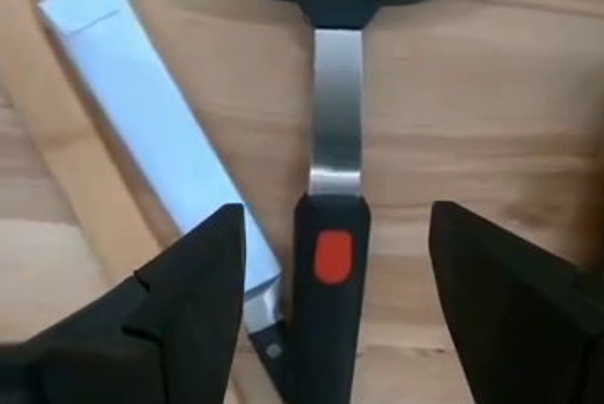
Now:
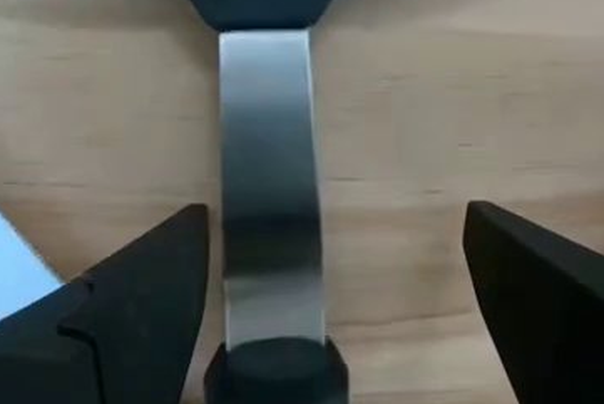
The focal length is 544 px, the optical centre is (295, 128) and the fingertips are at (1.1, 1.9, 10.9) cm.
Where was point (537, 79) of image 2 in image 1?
[485, 66]
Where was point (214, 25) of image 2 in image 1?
[313, 25]
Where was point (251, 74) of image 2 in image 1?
[330, 54]
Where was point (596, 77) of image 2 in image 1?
[518, 67]
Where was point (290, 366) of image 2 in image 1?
[340, 204]
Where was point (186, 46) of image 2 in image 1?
[297, 34]
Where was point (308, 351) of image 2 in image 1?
[350, 199]
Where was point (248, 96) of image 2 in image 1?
[328, 66]
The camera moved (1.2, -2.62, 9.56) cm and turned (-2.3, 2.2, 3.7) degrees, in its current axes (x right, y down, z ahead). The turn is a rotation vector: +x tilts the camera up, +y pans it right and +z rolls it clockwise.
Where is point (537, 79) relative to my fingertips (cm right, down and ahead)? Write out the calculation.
Match in image 1: (485, 66)
Lens distortion: small
With the camera's turn undone = (485, 66) rotated by (2.3, -2.2, -3.7) degrees = (458, 33)
Disparity in x = 458 - 537 = -79 px
Pixels from centre = 458 - 295 = 163 px
Depth = (focal length * move right - pixels from centre * move ahead) / disparity = (544 * 1.2 - 163 * 9.56) / (-79) = (652.8 - 1558.28) / (-79) = -905.48 / (-79) = 11.5 cm
Right of the camera = (x - centre x) * depth / focal length = (537 - 295) * 11.5 / 544 = 5.1 cm
Down from the camera = (y - centre y) * depth / focal length = (79 - 128) * 11.5 / 544 = -1.0 cm
From the fingertips = (right, down, depth) - fingertips = (5.1, -1.0, 11.5) - (1.1, 1.9, 10.9) = (4.0, -2.9, 0.6) cm
Is that point where the fingertips would close? no
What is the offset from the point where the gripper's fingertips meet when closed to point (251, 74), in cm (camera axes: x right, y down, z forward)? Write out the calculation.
Match in image 1: (330, 54)
Lens distortion: small
With the camera's turn undone = (330, 54) rotated by (2.3, -2.2, -3.7) degrees = (304, 30)
Disparity in x = 304 - 251 = 53 px
Pixels from centre = 304 - 295 = 9 px
Depth = (focal length * move right - pixels from centre * move ahead) / disparity = (544 * 1.2 - 9 * 9.56) / 53 = (652.8 - 86.04) / 53 = 566.76 / 53 = 10.7 cm
Right of the camera = (x - centre x) * depth / focal length = (251 - 295) * 10.7 / 544 = -0.9 cm
Down from the camera = (y - centre y) * depth / focal length = (74 - 128) * 10.7 / 544 = -1.1 cm
From the fingertips = (right, down, depth) - fingertips = (-0.9, -1.1, 10.7) - (1.1, 1.9, 10.9) = (-2.0, -3.0, -0.2) cm
Is that point where the fingertips would close? no
